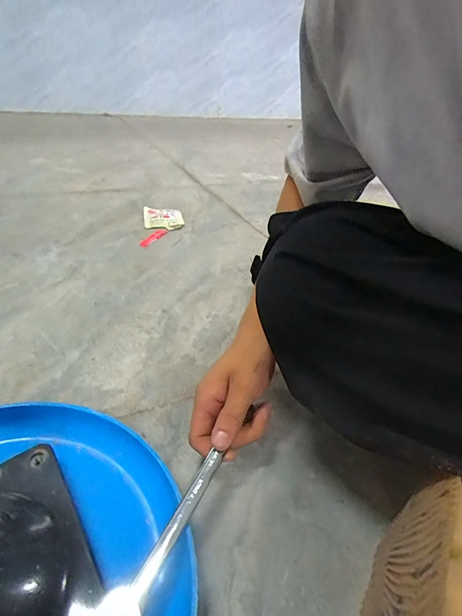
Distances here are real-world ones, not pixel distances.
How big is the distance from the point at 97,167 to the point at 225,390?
43.02 inches

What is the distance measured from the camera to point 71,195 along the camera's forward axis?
2.989 feet

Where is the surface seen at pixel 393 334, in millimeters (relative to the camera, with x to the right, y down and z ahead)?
(110, 18, 229)

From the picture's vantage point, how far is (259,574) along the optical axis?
0.786 ft

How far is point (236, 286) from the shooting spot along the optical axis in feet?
1.83

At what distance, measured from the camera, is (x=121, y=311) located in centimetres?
48.3

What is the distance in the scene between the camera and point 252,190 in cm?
102.9

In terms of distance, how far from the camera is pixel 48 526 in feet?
0.76

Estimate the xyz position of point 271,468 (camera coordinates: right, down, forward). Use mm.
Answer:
(36, 145, 305)

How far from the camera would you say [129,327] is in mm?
457

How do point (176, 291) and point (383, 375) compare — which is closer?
point (383, 375)

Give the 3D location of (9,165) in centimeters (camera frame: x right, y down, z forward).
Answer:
(-71.8, -46.3, 109.7)

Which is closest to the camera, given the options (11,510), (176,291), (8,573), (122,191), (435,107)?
(435,107)

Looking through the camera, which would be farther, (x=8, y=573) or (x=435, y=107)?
(x=8, y=573)

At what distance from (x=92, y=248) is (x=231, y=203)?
0.43 m

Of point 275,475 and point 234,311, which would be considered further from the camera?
point 234,311

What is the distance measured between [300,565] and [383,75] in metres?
0.33

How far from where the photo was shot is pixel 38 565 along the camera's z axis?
21.1cm

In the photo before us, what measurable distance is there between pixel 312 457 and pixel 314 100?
302 millimetres

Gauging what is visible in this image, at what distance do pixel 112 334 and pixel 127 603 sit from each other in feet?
0.96

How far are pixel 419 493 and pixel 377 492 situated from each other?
7.7cm

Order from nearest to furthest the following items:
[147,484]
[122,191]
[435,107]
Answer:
[435,107] → [147,484] → [122,191]

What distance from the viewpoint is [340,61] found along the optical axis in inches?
8.56
